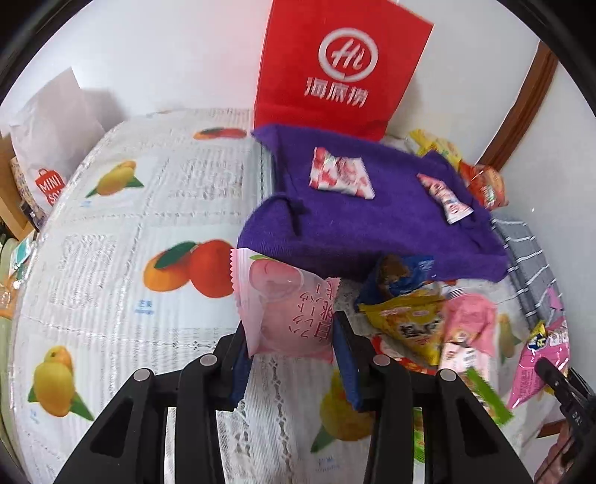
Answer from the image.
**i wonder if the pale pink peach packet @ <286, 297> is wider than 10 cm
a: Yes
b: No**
b

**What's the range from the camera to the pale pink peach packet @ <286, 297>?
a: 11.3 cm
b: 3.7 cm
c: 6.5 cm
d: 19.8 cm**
a

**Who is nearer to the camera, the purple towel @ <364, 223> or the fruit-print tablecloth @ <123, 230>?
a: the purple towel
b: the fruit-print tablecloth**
b

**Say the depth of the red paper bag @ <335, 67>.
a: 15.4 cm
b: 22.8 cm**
b

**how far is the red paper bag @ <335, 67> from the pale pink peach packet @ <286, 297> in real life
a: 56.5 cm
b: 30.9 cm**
b

